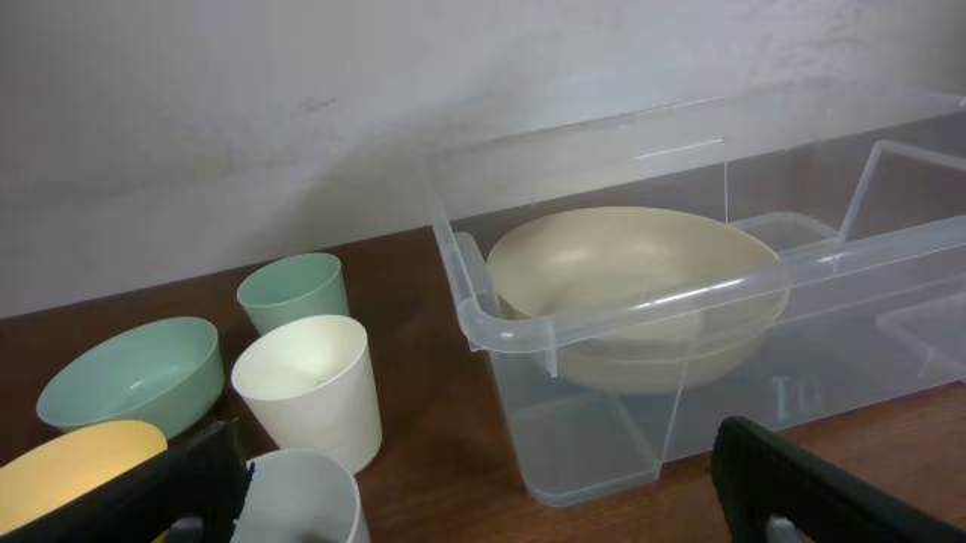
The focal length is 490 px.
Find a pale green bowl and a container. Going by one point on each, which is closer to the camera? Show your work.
Pale green bowl: pixel (148, 377), depth ≈ 41.5 cm
Container: pixel (812, 160), depth ≈ 47.4 cm
Depths: 41.5 < 47.4
Answer: pale green bowl
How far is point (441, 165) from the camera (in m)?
0.41
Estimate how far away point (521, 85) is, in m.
0.57
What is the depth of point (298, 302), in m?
0.34
